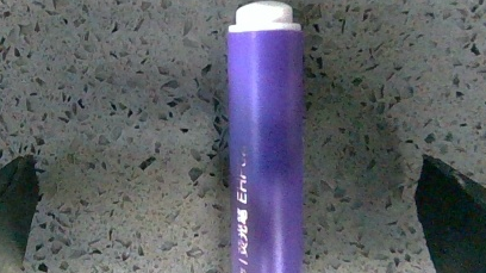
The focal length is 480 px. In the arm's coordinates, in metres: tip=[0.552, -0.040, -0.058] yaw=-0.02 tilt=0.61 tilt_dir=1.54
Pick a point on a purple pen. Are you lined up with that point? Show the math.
Purple pen: at (265, 44)
Spot straight below the gripper: (220, 176)
Error right in the picture ≈ 0.006 m
Error up in the picture ≈ 0.027 m
Picture right, in the arm's axes = (cos(yaw), sin(yaw)) = (cos(-0.02), sin(-0.02)) = (1.000, -0.020)
Picture up, in the arm's axes = (-sin(yaw), cos(yaw)) = (0.020, 1.000)
Move = error right * picture right + error up * picture up = 0.006 * (1.000, -0.020) + 0.027 * (0.020, 1.000) = (0.007, 0.027) m
New position = tip + move = (0.552, -0.040) + (0.007, 0.027) = (0.559, -0.013) m
Distance to move = sqrt(0.007^2 + 0.027^2) = 0.028 m
Lined up (within 0.02 m)? 0.028 >= 0.02, so no
